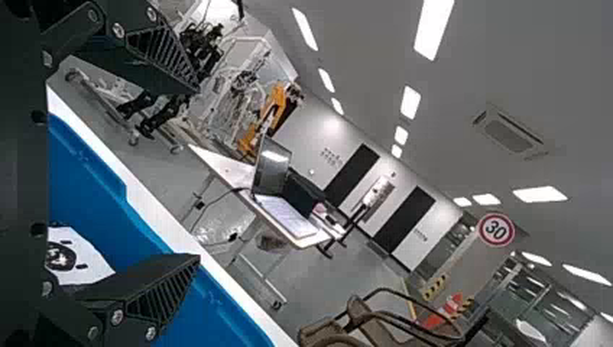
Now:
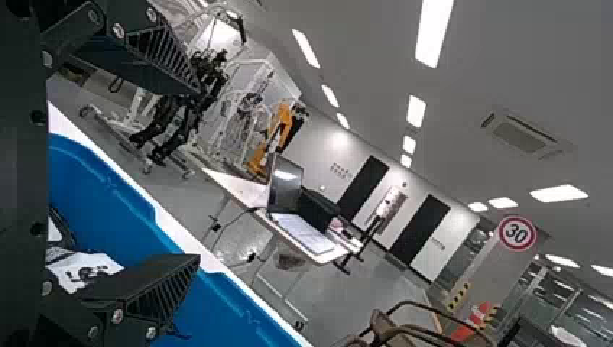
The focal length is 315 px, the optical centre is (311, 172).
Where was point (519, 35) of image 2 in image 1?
[518, 34]
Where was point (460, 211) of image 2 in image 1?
[445, 205]
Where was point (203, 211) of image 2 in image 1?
[187, 189]
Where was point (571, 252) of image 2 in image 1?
[546, 251]
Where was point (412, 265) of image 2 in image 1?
[394, 253]
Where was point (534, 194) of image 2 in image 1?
[516, 193]
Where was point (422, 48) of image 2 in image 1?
[422, 40]
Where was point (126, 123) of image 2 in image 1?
[114, 92]
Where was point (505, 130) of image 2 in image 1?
[495, 129]
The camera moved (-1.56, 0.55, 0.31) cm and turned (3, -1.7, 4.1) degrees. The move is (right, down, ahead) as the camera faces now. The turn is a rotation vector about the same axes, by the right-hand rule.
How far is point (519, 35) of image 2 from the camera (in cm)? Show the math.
In image 1: (518, 34)
Lens distortion: small
Without the rotation = (518, 34) rotated by (-3, 1.7, -4.1) degrees = (517, 36)
Shift in x = 517 - 519 = -2 px, too small to triangulate
Estimated depth: about 249.2 cm
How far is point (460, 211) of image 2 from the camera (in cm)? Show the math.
In image 1: (445, 205)
Lens distortion: small
Without the rotation = (445, 205) rotated by (-3, 1.7, -4.1) degrees = (460, 212)
Shift in y = 212 - 211 = 1 px, too small to triangulate
Estimated depth: about 814.0 cm
